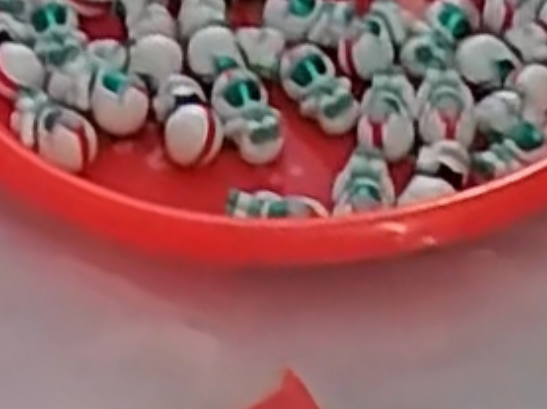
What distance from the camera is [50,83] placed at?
0.312 m

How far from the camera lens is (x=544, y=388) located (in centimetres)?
27.1

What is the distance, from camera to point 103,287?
0.956 feet

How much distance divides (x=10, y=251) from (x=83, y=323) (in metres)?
0.028

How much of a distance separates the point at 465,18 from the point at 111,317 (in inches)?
4.64

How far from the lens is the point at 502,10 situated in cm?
32.3

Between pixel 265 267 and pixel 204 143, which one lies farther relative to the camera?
pixel 204 143

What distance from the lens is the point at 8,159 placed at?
11.17 inches

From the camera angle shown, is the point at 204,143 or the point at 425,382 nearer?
the point at 425,382

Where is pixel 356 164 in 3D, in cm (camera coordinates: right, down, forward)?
(1.9, -0.9, 29.0)

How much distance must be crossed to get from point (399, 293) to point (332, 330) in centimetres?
1.8

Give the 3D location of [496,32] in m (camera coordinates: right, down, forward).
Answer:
(0.057, -0.044, 0.323)

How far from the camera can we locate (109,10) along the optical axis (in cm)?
33.3

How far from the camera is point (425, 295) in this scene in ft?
0.938

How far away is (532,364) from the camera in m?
0.276

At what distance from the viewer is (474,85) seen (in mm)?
309

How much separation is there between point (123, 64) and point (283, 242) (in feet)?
0.249

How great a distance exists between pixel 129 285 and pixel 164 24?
0.074m

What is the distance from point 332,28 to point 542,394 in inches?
4.32

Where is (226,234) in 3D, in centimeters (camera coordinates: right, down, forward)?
(-1.0, 0.6, 26.7)
